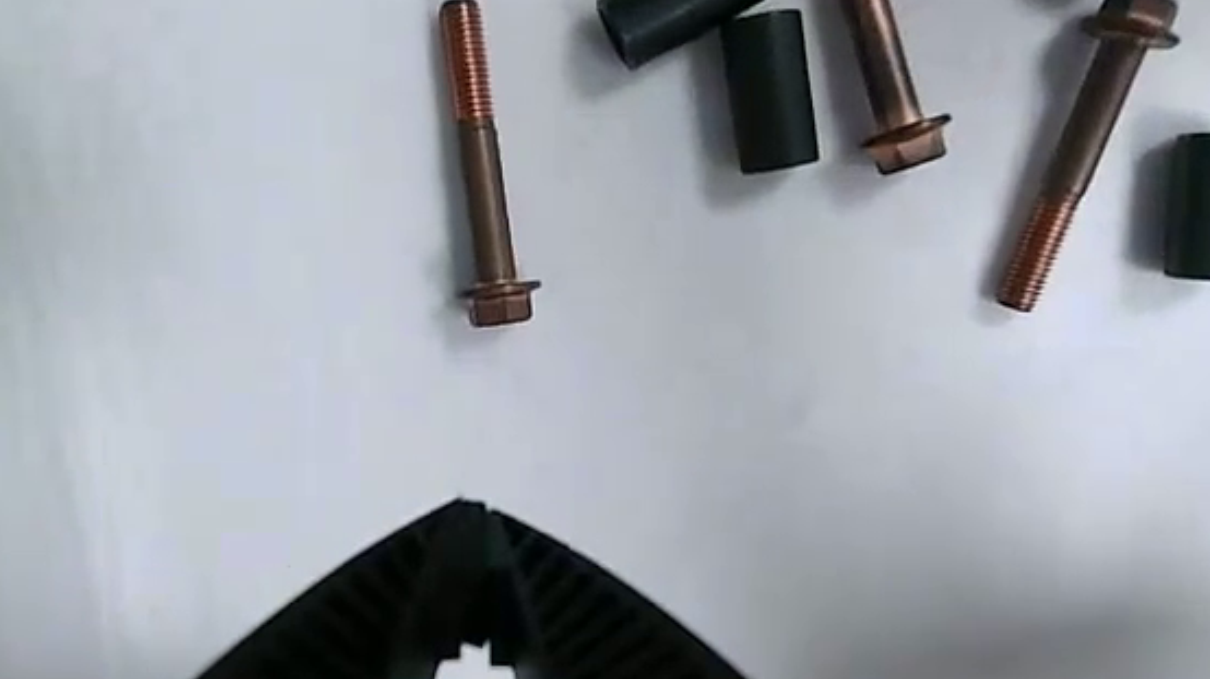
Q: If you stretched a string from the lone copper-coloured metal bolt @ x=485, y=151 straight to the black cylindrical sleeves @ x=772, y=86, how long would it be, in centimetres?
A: 6.6 cm
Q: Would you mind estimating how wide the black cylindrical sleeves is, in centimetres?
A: 1.7 cm
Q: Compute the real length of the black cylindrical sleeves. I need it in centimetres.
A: 3.4 cm
